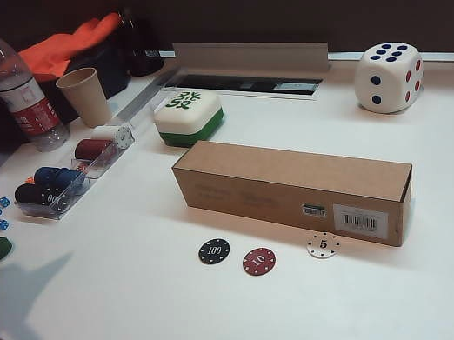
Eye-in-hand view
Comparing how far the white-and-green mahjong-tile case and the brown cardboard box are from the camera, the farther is the white-and-green mahjong-tile case.
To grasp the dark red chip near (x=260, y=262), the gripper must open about 3.8 centimeters.
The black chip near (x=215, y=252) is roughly 3.9 centimeters across.
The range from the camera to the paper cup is 73.3 centimeters.
